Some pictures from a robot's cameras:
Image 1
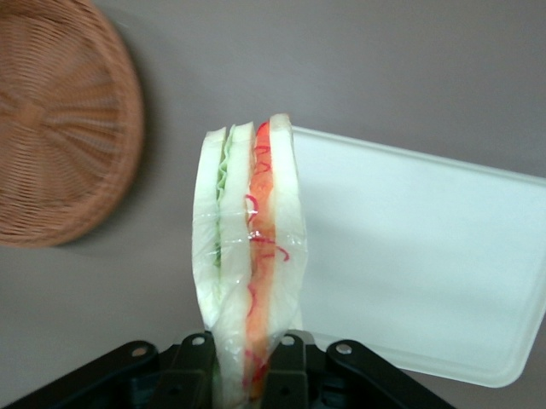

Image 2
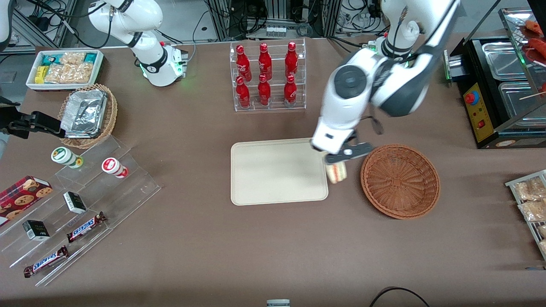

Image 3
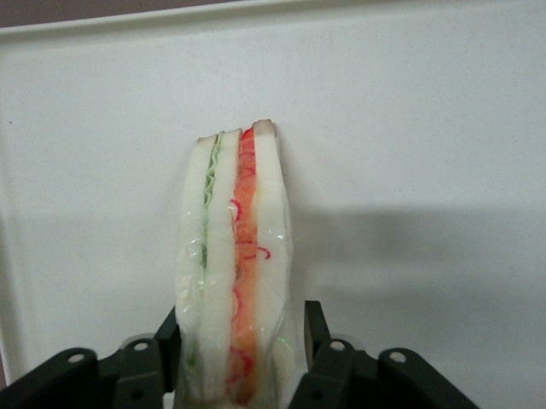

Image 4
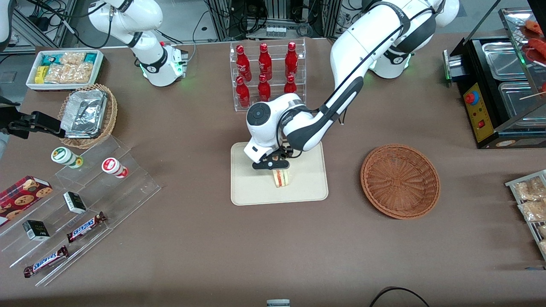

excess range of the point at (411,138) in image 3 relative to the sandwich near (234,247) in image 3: 49 millimetres
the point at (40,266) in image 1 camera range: 431 millimetres
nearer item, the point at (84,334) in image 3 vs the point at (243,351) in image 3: the point at (243,351) in image 3
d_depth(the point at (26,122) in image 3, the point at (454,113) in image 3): 31 millimetres
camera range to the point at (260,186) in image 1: 149 millimetres
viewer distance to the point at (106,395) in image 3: 95 millimetres
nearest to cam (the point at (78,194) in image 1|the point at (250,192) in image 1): the point at (250,192) in image 1
